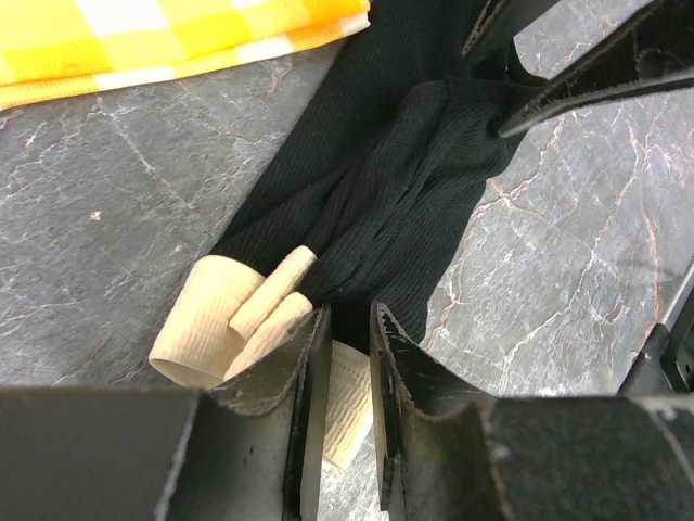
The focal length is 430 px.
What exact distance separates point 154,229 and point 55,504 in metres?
0.121

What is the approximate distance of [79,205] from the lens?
12.8 centimetres

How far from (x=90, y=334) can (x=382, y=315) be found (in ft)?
0.285

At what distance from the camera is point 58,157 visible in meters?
0.127

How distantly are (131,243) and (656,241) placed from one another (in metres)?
0.340

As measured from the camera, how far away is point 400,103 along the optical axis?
174 mm

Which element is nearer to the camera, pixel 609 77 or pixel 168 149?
pixel 609 77

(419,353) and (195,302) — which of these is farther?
(195,302)

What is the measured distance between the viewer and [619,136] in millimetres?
306

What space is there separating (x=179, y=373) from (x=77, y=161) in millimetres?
73

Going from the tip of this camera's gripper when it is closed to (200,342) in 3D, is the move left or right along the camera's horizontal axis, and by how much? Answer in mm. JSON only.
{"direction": "left", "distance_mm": 45}

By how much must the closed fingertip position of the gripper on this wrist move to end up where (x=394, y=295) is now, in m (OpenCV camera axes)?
(0.017, -0.006, 0.008)

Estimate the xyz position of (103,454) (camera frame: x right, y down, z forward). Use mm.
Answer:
(-18, 14, 31)

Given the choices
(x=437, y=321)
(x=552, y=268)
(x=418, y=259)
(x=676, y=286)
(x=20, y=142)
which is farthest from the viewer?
(x=676, y=286)

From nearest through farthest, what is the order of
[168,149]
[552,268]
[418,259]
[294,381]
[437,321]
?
[294,381] → [168,149] → [418,259] → [437,321] → [552,268]

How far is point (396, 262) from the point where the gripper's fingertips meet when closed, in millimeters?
29

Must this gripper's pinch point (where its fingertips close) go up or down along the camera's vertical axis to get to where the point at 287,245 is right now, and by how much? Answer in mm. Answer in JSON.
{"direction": "up", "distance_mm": 24}

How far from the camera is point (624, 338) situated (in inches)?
10.44

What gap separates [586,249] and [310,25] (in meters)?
0.204

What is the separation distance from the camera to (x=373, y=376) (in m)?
0.133

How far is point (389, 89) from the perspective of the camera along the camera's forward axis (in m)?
0.184

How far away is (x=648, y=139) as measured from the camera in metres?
0.329

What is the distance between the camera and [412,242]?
0.169 metres

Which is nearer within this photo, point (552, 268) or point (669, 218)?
point (552, 268)

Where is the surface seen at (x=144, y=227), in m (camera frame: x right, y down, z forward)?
(-0.067, -0.011, 0.137)

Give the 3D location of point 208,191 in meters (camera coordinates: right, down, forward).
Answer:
(-0.051, -0.025, 0.149)
